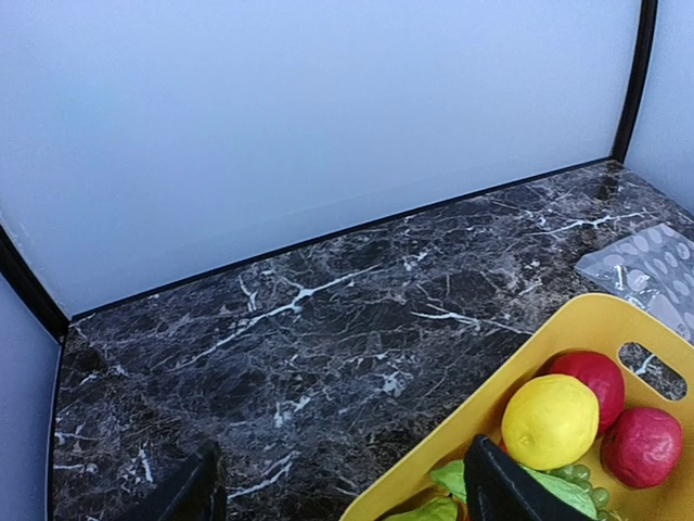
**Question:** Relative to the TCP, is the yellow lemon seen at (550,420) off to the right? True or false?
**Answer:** true

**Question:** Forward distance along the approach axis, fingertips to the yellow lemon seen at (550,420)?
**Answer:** Roughly 8.6cm.

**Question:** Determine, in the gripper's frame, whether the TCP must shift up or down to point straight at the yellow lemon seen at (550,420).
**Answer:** Down.

